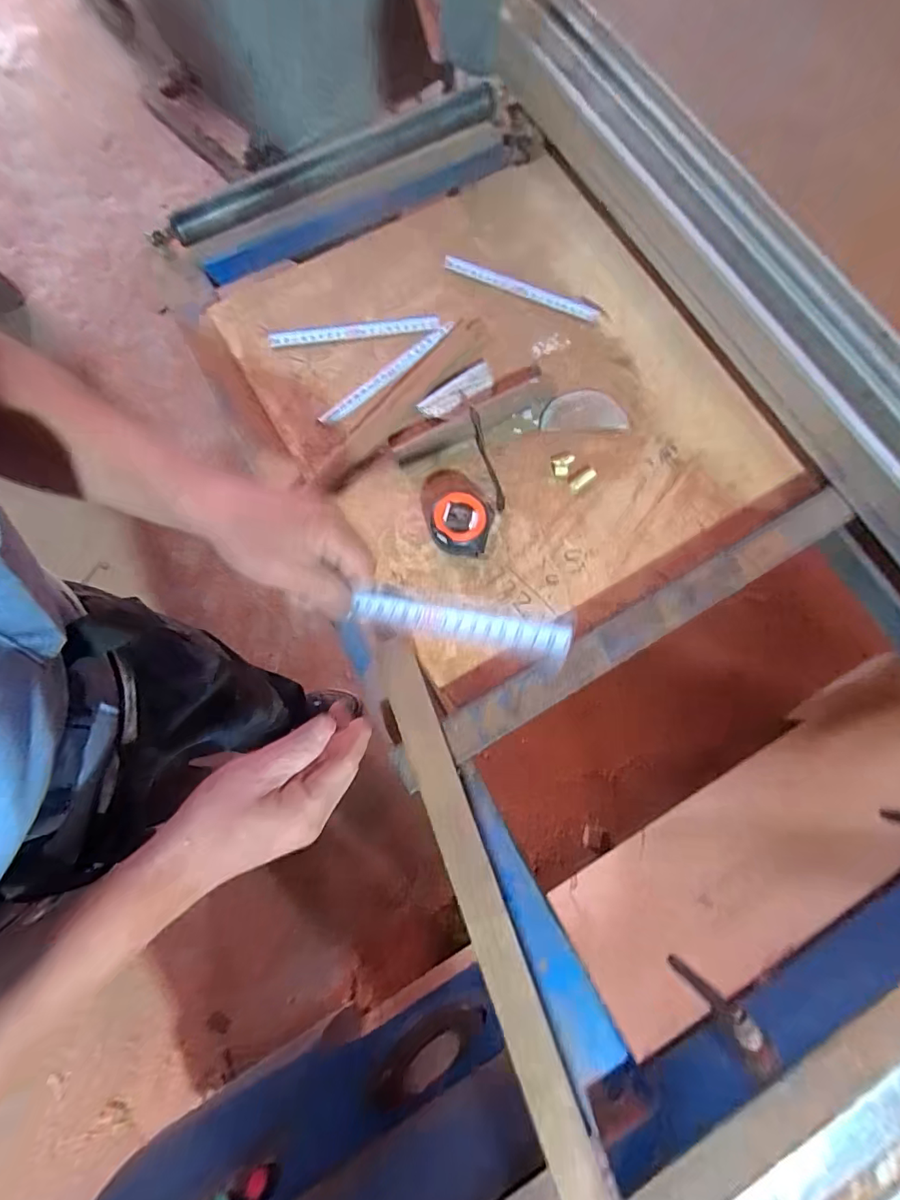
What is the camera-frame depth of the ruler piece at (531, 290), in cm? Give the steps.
Edge pixels: (444, 259), (602, 318)
Actual size parallel to the image plane ≈ 20.3 cm
Size in pixels = √((602 − 444)² + (318 − 259)²) = 169 px
Focal length ≈ 470 px
Distance = focal length × actual size ÷ size in pixels = 470 × 20.3 ÷ 169 = 56.5 cm
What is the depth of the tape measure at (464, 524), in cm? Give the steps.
Edge pixels: (460, 491), (460, 556)
Actual size parallel to the image plane ≈ 6.6 cm
Size in pixels = 556 − 491 = 65 px
Distance = focal length × actual size ÷ size in pixels = 470 × 6.6 ÷ 65 = 47.7 cm
